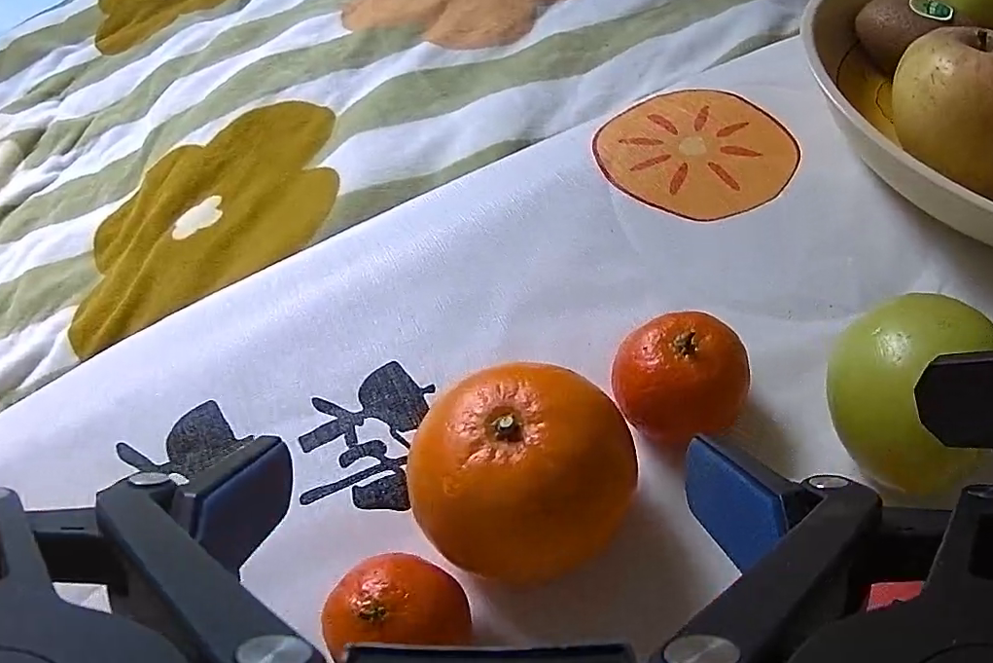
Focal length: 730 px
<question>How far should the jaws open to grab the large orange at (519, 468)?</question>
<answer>5.7 cm</answer>
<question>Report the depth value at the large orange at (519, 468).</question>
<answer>16.6 cm</answer>
